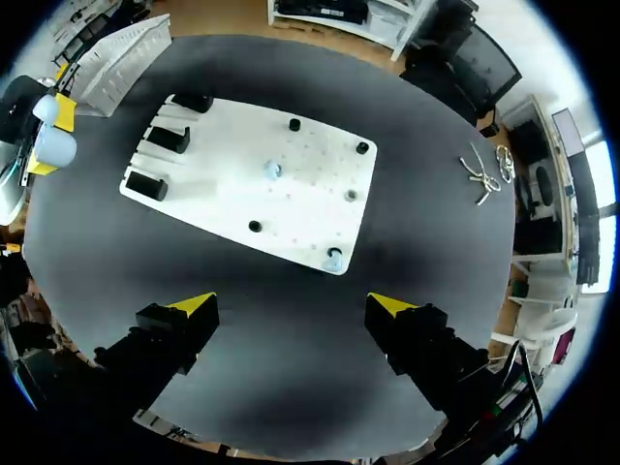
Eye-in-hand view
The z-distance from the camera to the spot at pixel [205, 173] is 7.9 in.
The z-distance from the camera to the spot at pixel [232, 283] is 7.8 in.
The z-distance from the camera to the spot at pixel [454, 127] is 10.0 in.
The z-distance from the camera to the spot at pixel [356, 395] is 7.5 in.
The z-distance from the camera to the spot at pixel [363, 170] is 8.5 in.
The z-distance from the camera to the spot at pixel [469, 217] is 9.2 in.
